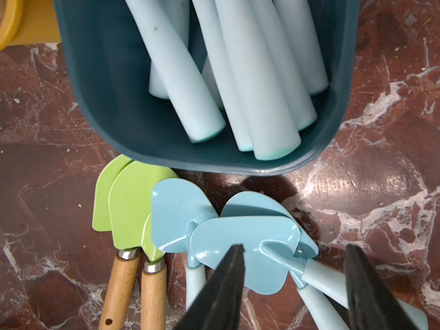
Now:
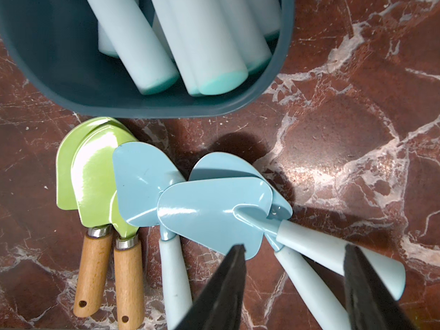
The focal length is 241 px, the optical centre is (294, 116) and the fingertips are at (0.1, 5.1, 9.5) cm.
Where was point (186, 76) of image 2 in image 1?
[240, 136]
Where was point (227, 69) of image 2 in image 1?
[285, 144]
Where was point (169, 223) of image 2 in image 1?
[198, 255]
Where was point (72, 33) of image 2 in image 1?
[127, 78]
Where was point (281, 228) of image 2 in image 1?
[307, 268]
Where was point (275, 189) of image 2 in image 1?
[302, 228]
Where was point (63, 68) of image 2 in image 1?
[121, 114]
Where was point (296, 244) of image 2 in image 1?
[320, 284]
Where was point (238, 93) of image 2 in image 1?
[288, 155]
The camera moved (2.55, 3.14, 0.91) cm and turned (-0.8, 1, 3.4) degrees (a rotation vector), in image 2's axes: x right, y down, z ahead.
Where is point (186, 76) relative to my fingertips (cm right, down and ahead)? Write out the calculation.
Match in image 1: (240, 136)
Lens distortion: small, but non-square pixels can throw off triangulation
Depth by eye: about 13.4 cm
Right of the camera = (x - centre x) * depth / focal length = (186 - 294) * 13.4 / 241 = -6.0 cm
Down from the camera = (y - centre y) * depth / focal length = (76 - 116) * 13.4 / 241 = -2.2 cm
From the fingertips = (right, down, depth) - fingertips = (-6.0, -2.2, 13.4) - (0.1, 5.1, 9.5) = (-6.1, -7.3, 3.9) cm
Between the fingers? no
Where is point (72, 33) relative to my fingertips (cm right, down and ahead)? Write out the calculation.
Match in image 1: (127, 78)
Lens distortion: small
Without the rotation = (127, 78) rotated by (0.8, -1, -3.4) degrees = (118, 84)
Shift in y = 84 - 33 = 51 px
Pixels from centre = 84 - 116 = -32 px
Depth = (focal length * move down - pixels from centre * move ahead) / shift = (241 * 3.14 - (-32) * 0.91) / 51 = (756.74 - (-29.12)) / 51 = 785.86 / 51 = 15.4 cm
Right of the camera: about -14.2 cm
Down from the camera: about -5.0 cm
From the fingertips = (right, down, depth) - fingertips = (-14.2, -5.0, 15.4) - (0.1, 5.1, 9.5) = (-14.3, -10.1, 5.9) cm
Between the fingers? no
